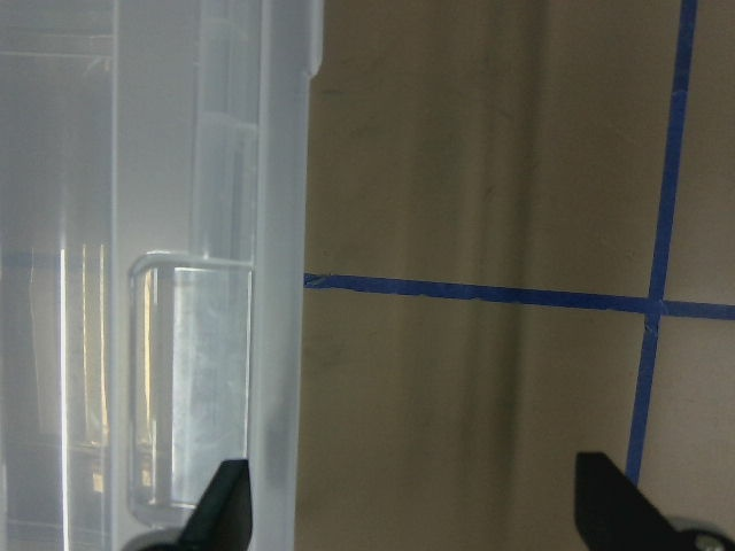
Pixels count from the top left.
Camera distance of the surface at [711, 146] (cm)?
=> 33.6 cm.
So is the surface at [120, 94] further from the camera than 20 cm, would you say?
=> Yes.
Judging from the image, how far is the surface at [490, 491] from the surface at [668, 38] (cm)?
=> 31.2 cm.
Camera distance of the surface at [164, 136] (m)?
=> 0.334 m.
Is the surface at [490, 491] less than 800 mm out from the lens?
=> Yes.
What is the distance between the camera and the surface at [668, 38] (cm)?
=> 32.9 cm.
